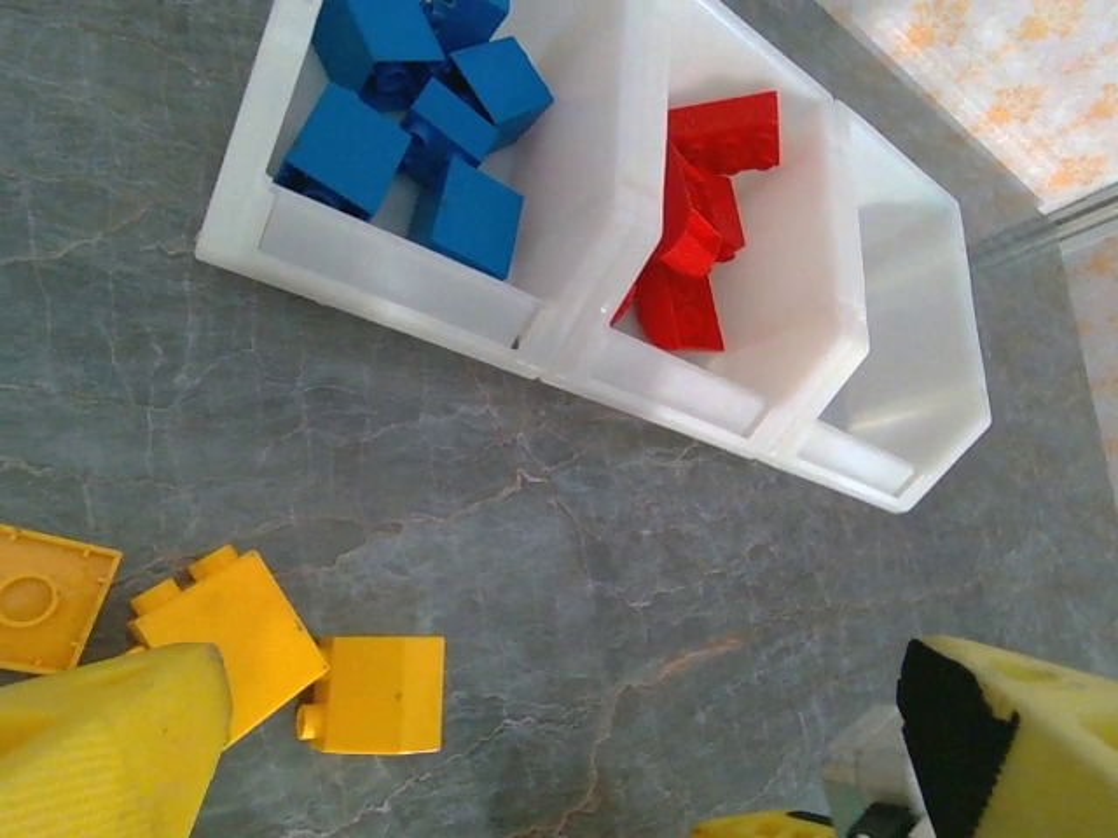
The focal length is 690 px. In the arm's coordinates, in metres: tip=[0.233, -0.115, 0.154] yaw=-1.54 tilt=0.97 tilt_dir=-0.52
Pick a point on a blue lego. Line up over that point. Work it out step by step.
Blue lego: at (510, 91)
Spot straight below the gripper: (304, 665)
Gap right in the picture ≈ 0.057 m
Gap up in the picture ≈ 0.217 m
Picture right, in the arm's axes = (cos(yaw), sin(yaw)) = (cos(-1.54), sin(-1.54)) = (0.031, -1.000)
Picture up, in the arm's axes = (-sin(yaw), cos(yaw)) = (1.000, 0.031)
Move = gap right × picture right + gap up × picture up = 0.057 × (0.031, -1.000) + 0.217 × (1.000, 0.031) = (0.219, -0.050) m
Target = tip + move = (0.233, -0.115) + (0.219, -0.050) = (0.452, -0.165) m
Length of the move = √(0.219² + (-0.050)²) = 0.225 m
Lined up already (within 0.02 m)? 0.225 ≥ 0.02, so no
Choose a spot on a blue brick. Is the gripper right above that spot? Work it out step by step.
Blue brick: at (346, 147)
Spot straight below the gripper: (304, 665)
Gap right in the picture ≈ -0.005 m, ignoring height (the point only appears right of the landing spot because of the viewpoint)
Gap up in the picture ≈ 0.161 m
Picture right, in the arm's axes = (cos(yaw), sin(yaw)) = (cos(-1.54), sin(-1.54)) = (0.031, -1.000)
Picture up, in the arm's axes = (-sin(yaw), cos(yaw)) = (1.000, 0.031)
Move = gap right × picture right + gap up × picture up = -0.005 × (0.031, -1.000) + 0.161 × (1.000, 0.031) = (0.161, 0.010) m
Target = tip + move = (0.233, -0.115) + (0.161, 0.010) = (0.394, -0.105) m
Length of the move = √(0.161² + 0.010²) = 0.161 m
Lined up (within 0.02 m)? 0.161 ≥ 0.02, so no
